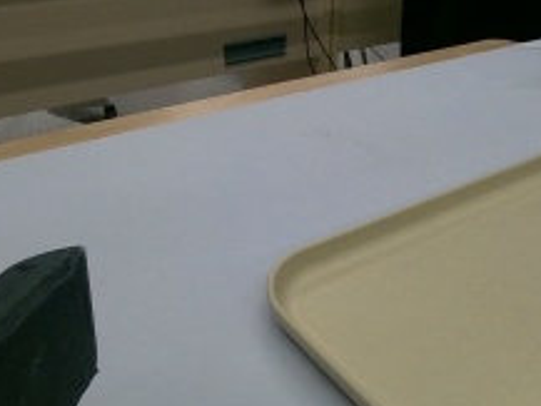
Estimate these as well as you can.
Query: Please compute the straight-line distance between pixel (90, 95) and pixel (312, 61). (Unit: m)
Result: 0.677 metres.
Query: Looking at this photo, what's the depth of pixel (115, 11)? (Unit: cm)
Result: 135.3 centimetres.
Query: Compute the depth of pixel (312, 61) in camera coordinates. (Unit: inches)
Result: 66.8 inches.
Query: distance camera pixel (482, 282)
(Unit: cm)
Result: 24.9 centimetres.
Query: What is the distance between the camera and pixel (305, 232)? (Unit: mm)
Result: 295 millimetres.
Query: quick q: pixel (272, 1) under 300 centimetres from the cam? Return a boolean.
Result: True
